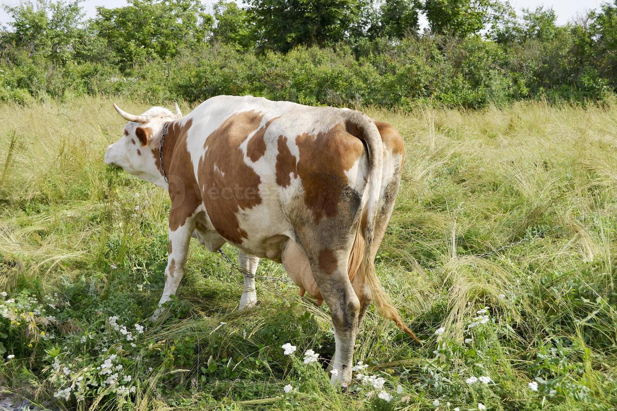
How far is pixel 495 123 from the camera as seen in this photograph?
8188 mm

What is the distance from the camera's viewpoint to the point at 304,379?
271cm

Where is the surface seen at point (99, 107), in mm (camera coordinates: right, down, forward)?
(-4033, -1897, 9531)

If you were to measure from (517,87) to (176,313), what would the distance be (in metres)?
10.9

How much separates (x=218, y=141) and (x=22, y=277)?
221 cm

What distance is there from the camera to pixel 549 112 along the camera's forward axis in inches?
348

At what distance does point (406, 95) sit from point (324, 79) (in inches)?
84.6

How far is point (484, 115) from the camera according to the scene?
367 inches

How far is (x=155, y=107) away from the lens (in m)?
4.65

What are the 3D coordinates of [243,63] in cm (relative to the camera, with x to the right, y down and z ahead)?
(-195, -425, 1474)

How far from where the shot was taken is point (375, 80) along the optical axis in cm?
1216

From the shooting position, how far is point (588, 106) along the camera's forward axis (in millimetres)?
9016

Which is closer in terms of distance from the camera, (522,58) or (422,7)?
(522,58)

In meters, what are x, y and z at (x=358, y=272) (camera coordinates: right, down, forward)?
(0.30, 0.40, 2.96)

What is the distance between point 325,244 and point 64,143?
15.6 ft

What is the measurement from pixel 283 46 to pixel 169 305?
62.4ft

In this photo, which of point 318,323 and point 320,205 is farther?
point 318,323

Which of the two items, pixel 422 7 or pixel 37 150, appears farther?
pixel 422 7

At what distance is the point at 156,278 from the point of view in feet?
14.1

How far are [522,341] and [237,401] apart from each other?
1800 millimetres

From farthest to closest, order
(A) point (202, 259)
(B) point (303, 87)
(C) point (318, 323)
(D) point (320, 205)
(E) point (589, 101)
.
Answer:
(B) point (303, 87) → (E) point (589, 101) → (A) point (202, 259) → (C) point (318, 323) → (D) point (320, 205)

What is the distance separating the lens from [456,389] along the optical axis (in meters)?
2.52

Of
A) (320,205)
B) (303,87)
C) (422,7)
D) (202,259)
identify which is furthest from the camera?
(422,7)
